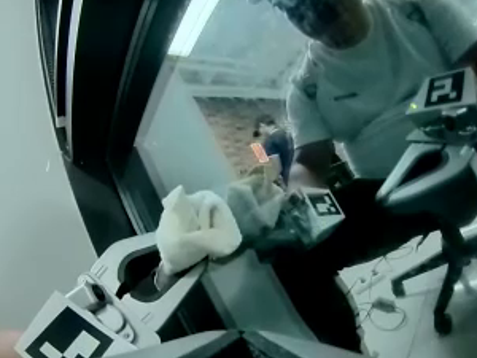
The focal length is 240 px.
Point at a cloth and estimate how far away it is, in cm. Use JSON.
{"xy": [194, 225], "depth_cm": 22.3}
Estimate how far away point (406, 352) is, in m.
0.62
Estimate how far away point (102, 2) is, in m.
0.22
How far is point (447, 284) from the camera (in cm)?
64.1
